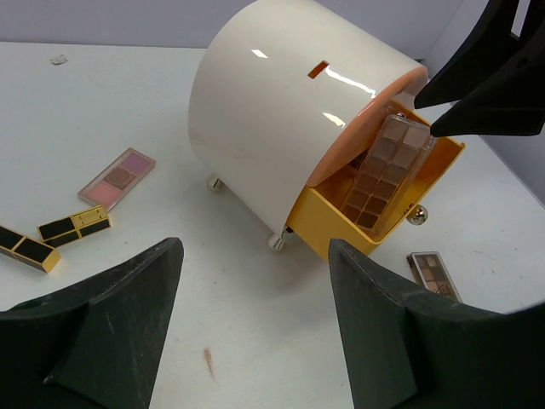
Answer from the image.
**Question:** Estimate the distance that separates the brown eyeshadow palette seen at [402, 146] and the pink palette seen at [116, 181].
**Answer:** 36.5 cm.

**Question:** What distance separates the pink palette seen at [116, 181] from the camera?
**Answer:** 45.8 cm.

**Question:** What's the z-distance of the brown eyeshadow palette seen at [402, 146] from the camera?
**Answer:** 32.4 cm.

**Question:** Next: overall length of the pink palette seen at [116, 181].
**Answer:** 10.2 cm.

